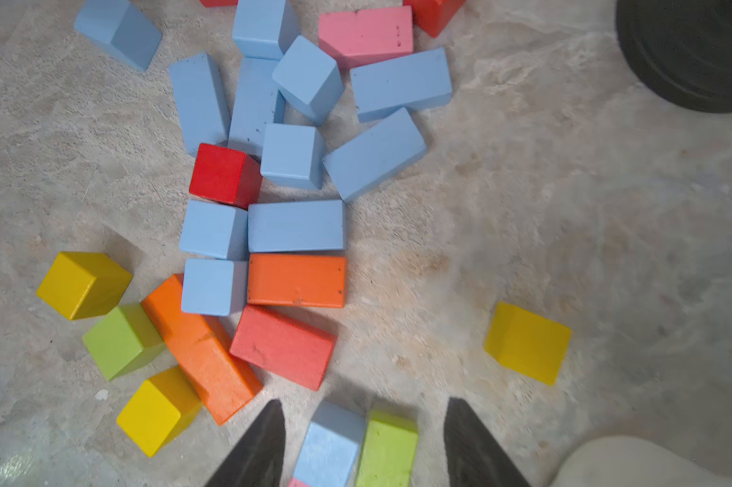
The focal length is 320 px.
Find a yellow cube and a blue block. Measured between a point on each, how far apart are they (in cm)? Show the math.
Yellow cube: pixel (528, 343), depth ≈ 16.9 cm
Blue block: pixel (332, 447), depth ≈ 17.6 cm
Difference in the image plane ≈ 11.9 cm
Depth difference = 17.6 - 16.9 = 0.7 cm
Straight-line distance = √(difference in the image plane² + depth difference²) = √(11.9² + 0.7²) = 11.9 cm
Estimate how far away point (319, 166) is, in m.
0.207
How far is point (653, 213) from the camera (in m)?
0.196
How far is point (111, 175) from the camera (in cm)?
23.5
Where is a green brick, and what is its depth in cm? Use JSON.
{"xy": [386, 453], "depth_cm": 18.7}
